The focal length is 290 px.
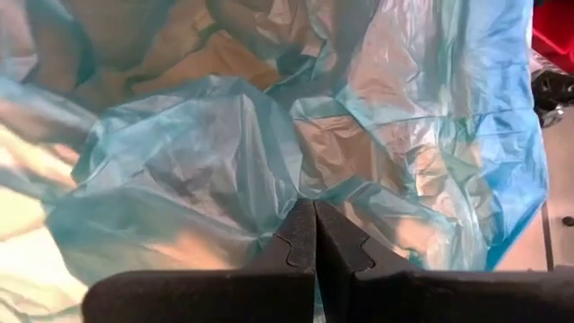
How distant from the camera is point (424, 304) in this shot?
0.121 feet

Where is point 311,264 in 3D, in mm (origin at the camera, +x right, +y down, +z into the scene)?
(5, 21, 62)

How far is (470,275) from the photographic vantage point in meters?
0.04

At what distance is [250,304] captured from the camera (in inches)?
1.39

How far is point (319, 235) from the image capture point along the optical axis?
3.31 inches

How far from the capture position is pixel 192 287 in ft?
0.11

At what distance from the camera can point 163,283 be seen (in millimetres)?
34

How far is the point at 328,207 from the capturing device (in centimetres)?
9.7

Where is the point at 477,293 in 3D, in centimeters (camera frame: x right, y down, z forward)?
(2.3, 1.6, 3.6)

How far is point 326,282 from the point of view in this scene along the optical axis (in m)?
0.08

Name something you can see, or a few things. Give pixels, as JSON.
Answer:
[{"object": "teal bag", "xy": [206, 170]}]
